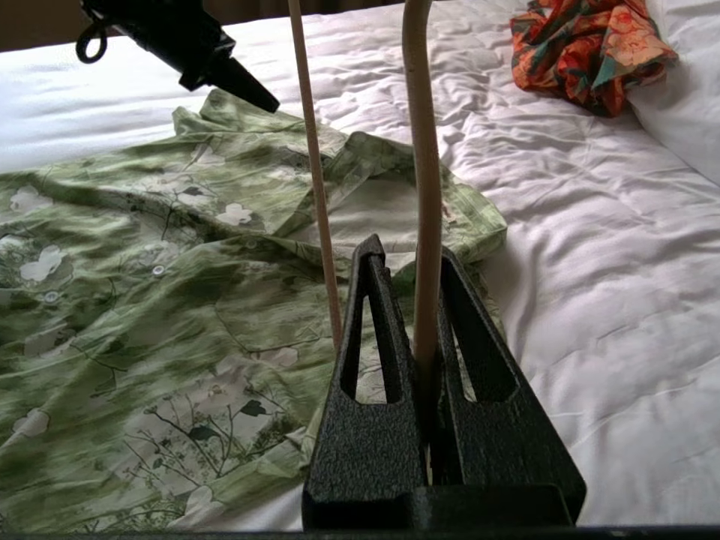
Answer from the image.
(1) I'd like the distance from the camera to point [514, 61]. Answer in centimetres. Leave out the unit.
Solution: 84.2
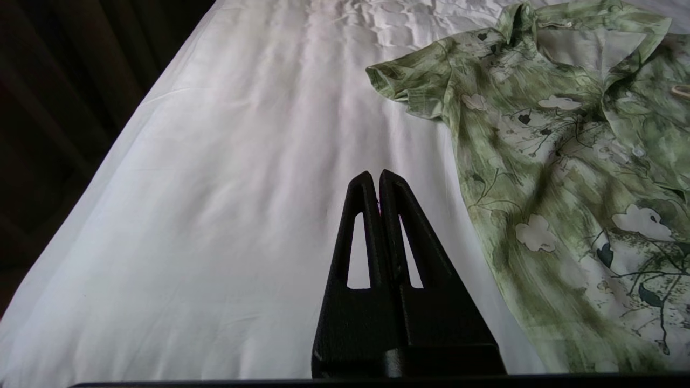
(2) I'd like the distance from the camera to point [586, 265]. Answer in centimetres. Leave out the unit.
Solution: 31.3
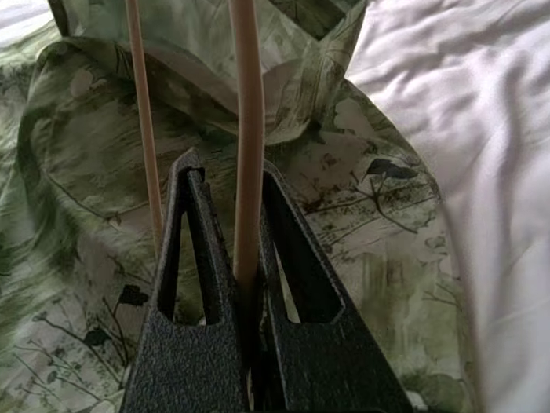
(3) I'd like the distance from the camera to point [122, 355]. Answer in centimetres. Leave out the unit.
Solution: 33.0
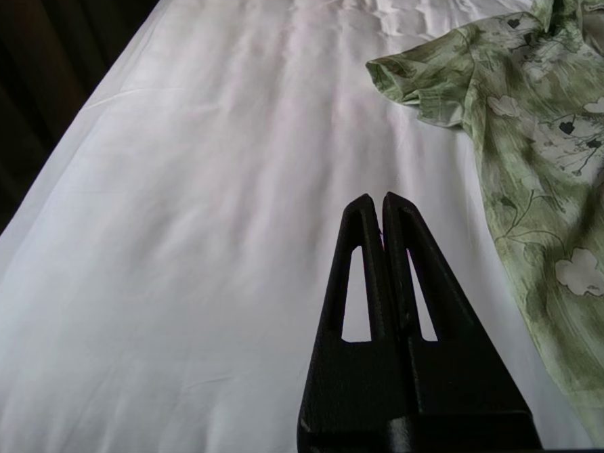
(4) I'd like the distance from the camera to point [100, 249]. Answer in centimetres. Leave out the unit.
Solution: 32.6
